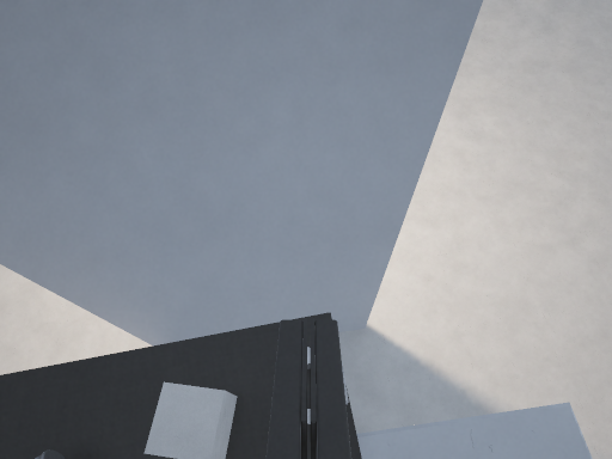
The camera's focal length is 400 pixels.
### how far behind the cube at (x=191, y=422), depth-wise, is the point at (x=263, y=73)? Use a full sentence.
The difference in camera distance, the point at (x=263, y=73) minus the cube at (x=191, y=422), is 11.8 centimetres.

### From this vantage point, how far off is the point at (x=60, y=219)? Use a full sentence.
The depth of the point at (x=60, y=219) is 47.6 centimetres.

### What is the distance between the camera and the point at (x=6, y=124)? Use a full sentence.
In camera coordinates, the point at (x=6, y=124) has a depth of 34.1 centimetres.

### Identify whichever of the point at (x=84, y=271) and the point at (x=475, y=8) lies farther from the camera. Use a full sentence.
As for the point at (x=84, y=271) and the point at (x=475, y=8), the farther away is the point at (x=84, y=271).

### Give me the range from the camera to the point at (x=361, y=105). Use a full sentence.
The distance from the camera to the point at (x=361, y=105) comes out to 37.6 centimetres.

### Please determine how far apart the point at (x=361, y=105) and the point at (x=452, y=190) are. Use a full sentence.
The distance separating the point at (x=361, y=105) and the point at (x=452, y=190) is roughly 111.8 centimetres.

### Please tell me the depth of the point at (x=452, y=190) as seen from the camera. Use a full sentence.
The image puts the point at (x=452, y=190) at a depth of 139.6 centimetres.

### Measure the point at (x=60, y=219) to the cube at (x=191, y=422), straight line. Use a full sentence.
The vector from the point at (x=60, y=219) to the cube at (x=191, y=422) has a length of 37.1 centimetres.

